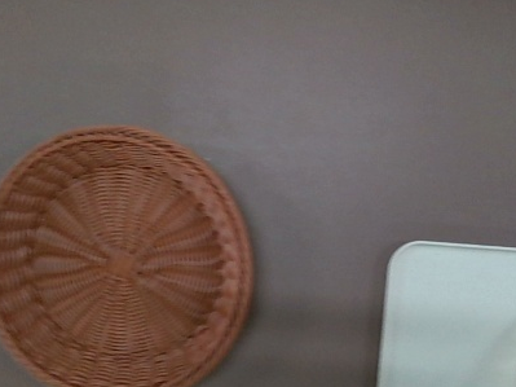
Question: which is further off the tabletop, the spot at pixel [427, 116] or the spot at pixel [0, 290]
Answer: the spot at pixel [0, 290]

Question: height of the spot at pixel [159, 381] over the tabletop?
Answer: 4.0 cm

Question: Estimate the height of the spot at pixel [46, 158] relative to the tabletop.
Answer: 5.1 cm

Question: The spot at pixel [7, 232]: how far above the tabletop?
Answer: 3.6 cm

